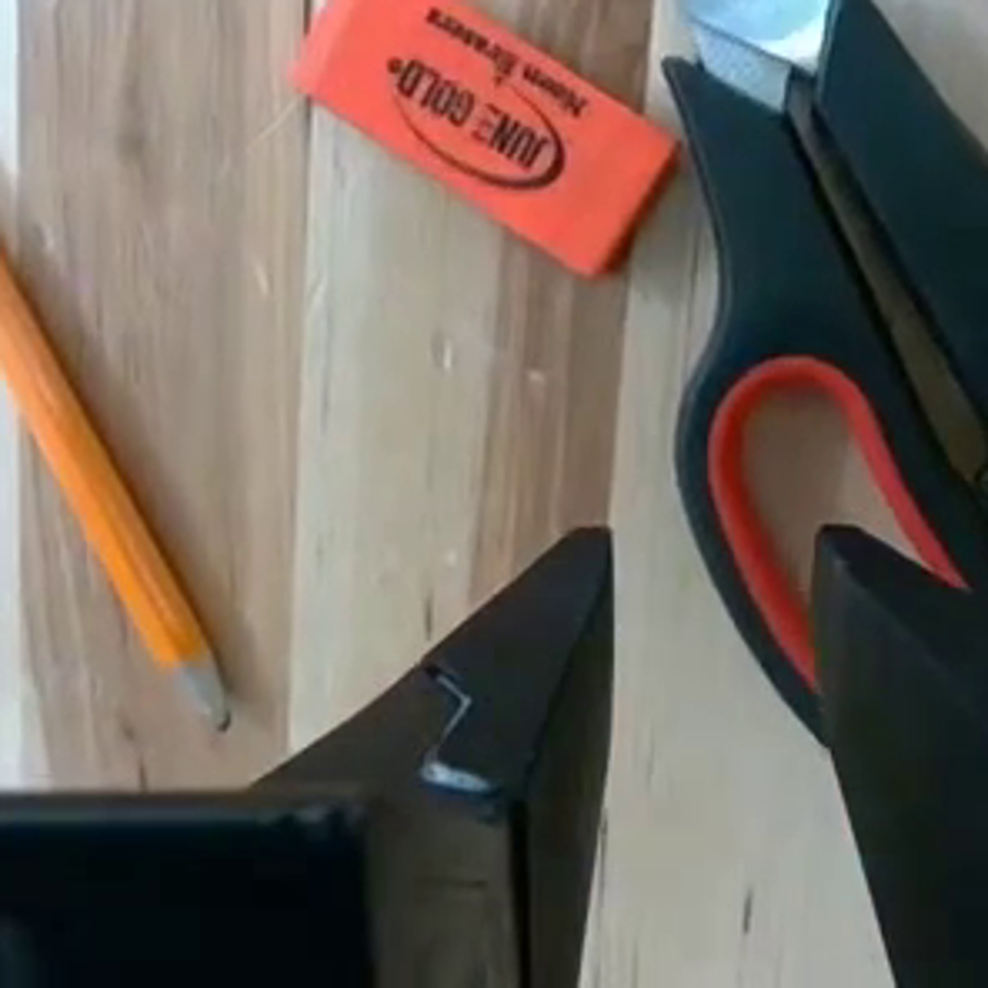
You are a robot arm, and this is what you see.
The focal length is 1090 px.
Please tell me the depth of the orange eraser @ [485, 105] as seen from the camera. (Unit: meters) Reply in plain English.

The camera sees the orange eraser @ [485, 105] at a depth of 0.13 m.

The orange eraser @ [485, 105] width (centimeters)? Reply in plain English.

The orange eraser @ [485, 105] is roughly 2 cm across.

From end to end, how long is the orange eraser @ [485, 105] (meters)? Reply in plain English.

The overall length of the orange eraser @ [485, 105] works out to 0.05 m.

